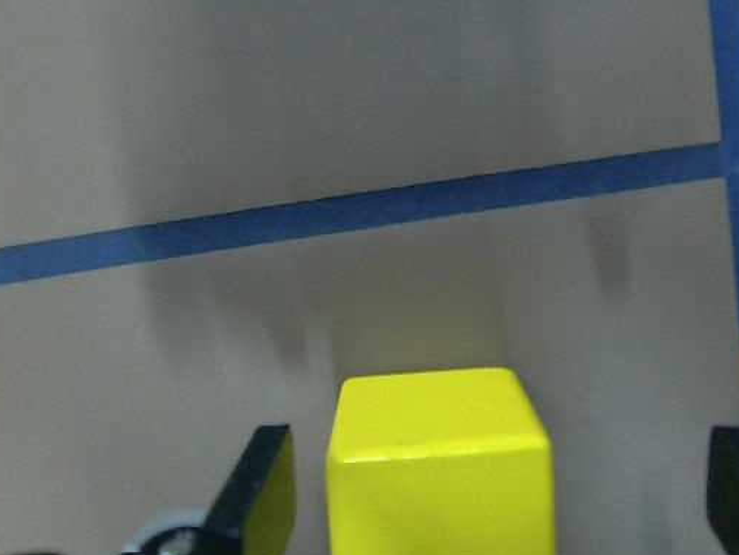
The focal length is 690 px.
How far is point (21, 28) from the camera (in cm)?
18.5
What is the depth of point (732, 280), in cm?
20.3
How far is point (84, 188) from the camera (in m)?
0.192
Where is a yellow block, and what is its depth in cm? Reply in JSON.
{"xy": [441, 456], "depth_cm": 15.1}
